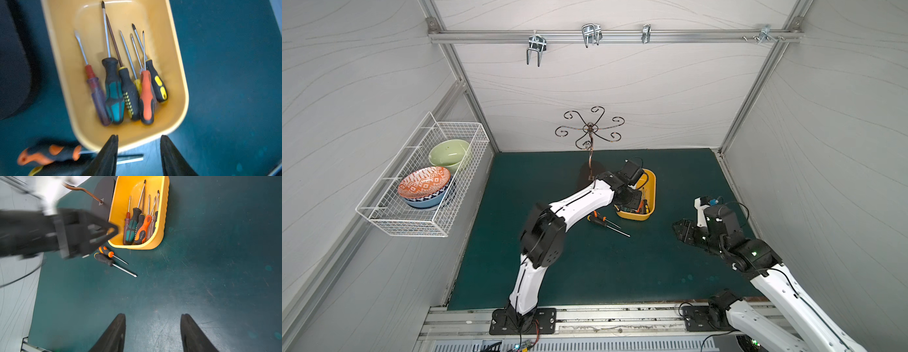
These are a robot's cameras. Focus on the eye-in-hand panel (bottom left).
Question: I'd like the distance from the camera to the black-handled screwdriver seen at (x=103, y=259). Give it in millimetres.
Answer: 381 millimetres

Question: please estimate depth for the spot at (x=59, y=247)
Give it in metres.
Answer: 0.174 metres

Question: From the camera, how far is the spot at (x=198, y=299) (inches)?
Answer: 9.5 inches

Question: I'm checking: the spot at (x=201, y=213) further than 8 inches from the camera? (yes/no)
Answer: yes

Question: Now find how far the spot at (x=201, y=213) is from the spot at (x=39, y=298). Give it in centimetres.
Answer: 76.2 centimetres

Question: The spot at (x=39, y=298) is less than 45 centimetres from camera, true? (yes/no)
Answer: no

